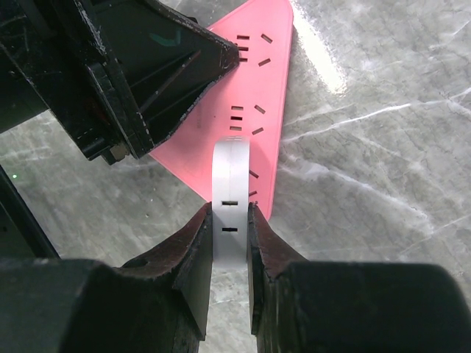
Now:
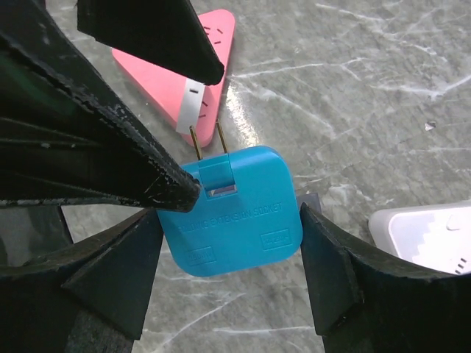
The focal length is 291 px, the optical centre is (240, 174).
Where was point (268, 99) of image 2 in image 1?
[317, 179]
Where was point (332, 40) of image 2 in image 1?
[430, 50]
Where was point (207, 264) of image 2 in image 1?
out of view
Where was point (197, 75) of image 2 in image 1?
moved
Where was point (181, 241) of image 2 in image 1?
out of view
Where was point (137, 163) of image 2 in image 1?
moved
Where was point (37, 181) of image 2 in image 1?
moved
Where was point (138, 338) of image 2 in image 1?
on the gripper
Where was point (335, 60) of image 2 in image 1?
[435, 93]
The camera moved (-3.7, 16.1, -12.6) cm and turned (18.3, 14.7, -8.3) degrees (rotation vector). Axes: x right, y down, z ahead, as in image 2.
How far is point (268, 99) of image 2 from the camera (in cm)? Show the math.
In image 1: (317, 179)
Lens distortion: small
Corrected for the turn = (317, 179) rotated by (-18.3, -14.7, 8.3) degrees = (234, 280)
Disparity in y = 280 − 99 = 181 px
Pixels from centre = 280 − 174 = 106 px
Depth = (focal length × move down − pixels from centre × move ahead) / disparity = (291 × 16.1 − 106 × (-12.6)) / 181 = (4685.1 − (-1335.6)) / 181 = 6020.7 / 181 = 33.3 cm
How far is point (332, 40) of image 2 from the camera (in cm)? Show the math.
In image 1: (430, 50)
Lens distortion: small
Corrected for the turn = (430, 50) rotated by (-18.3, -14.7, 8.3) degrees = (336, 176)
Disparity in y = 176 − 40 = 136 px
Pixels from centre = 176 − 174 = 2 px
Depth = (focal length × move down − pixels from centre × move ahead) / disparity = (291 × 16.1 − 2 × (-12.6)) / 136 = (4685.1 − (-25.2)) / 136 = 4710.3 / 136 = 34.6 cm
